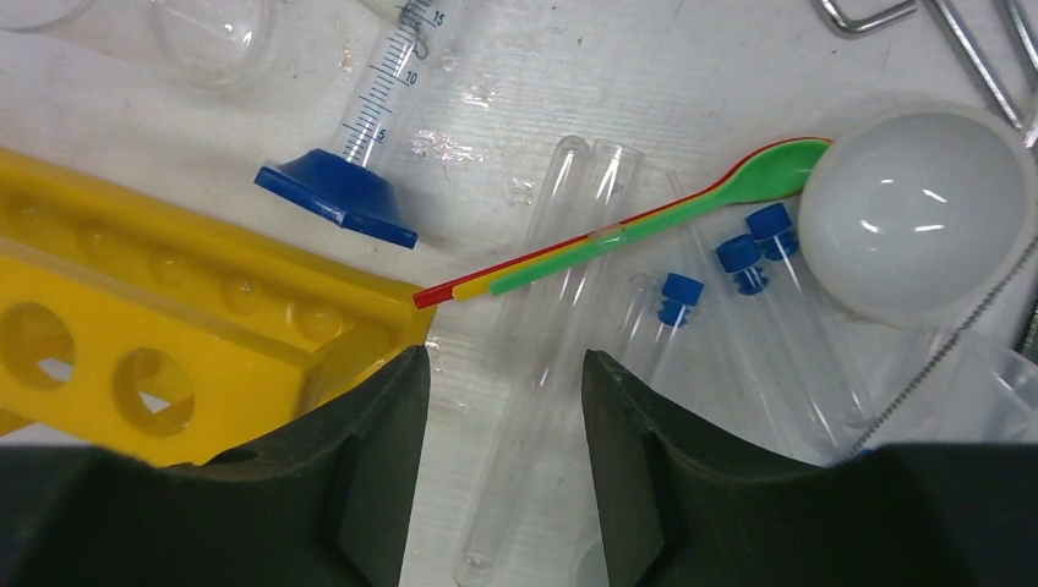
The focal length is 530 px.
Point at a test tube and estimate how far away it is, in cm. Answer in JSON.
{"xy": [823, 357], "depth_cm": 18.7}
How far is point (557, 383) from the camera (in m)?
0.204
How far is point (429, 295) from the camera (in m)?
0.173
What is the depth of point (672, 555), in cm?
6.7
